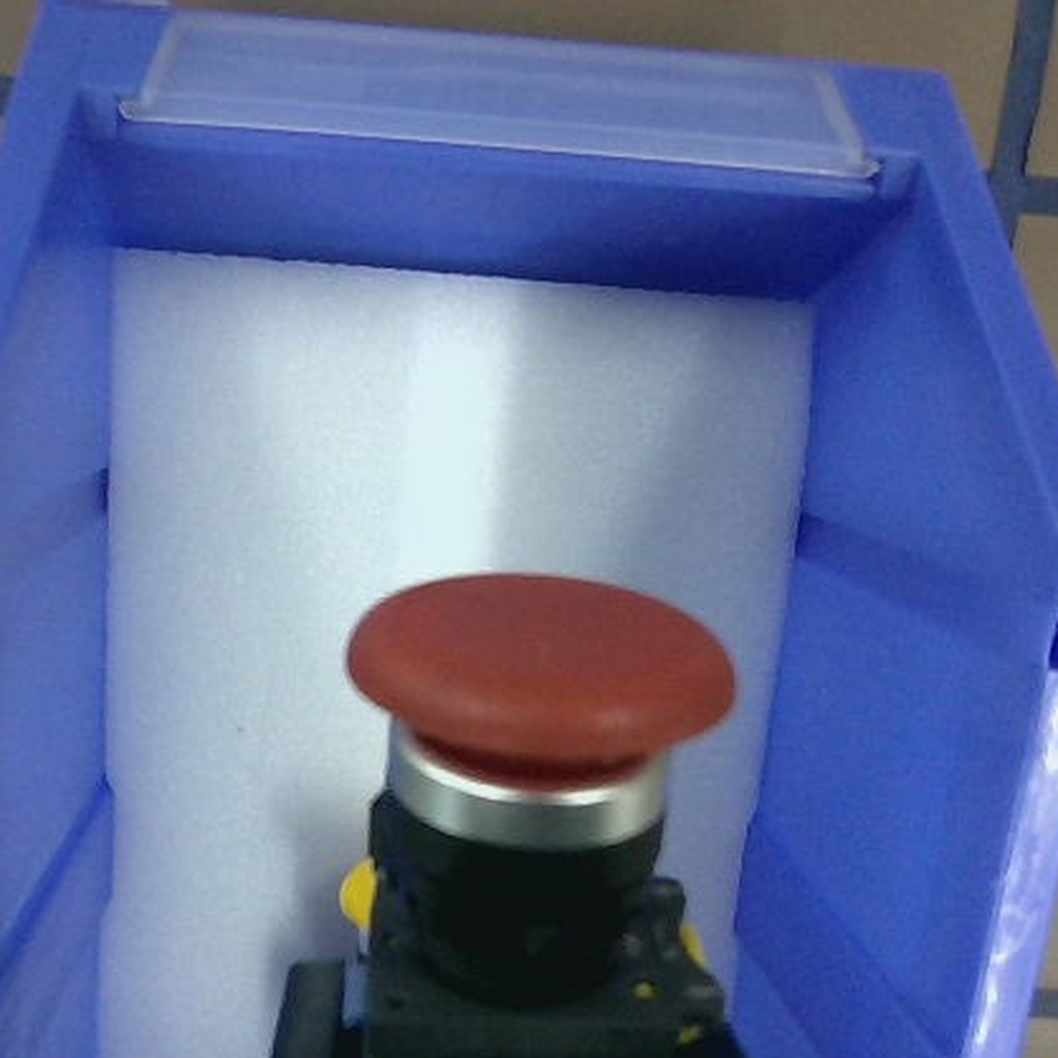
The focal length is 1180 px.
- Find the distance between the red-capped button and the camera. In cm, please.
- It's 13 centimeters away.
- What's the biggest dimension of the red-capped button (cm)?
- I make the red-capped button about 5 centimeters.
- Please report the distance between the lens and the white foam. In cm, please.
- 29 centimeters or so.
